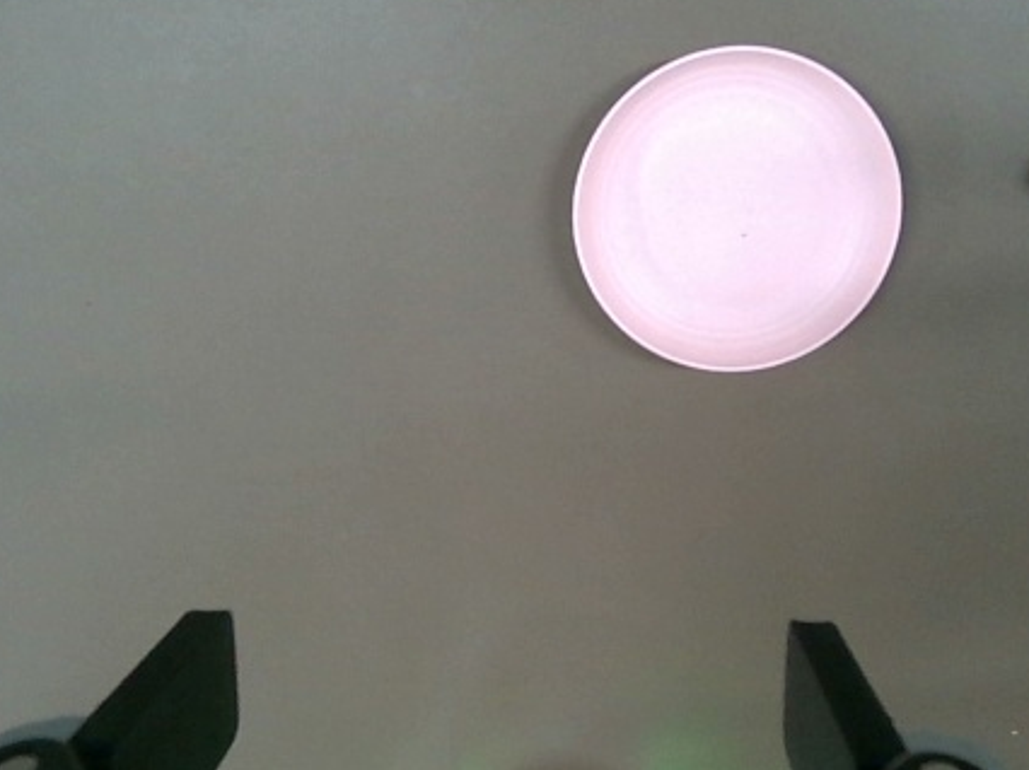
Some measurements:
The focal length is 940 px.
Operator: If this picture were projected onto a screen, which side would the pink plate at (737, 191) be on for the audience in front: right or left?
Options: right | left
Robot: right
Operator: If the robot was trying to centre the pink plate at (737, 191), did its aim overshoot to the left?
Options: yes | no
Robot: yes
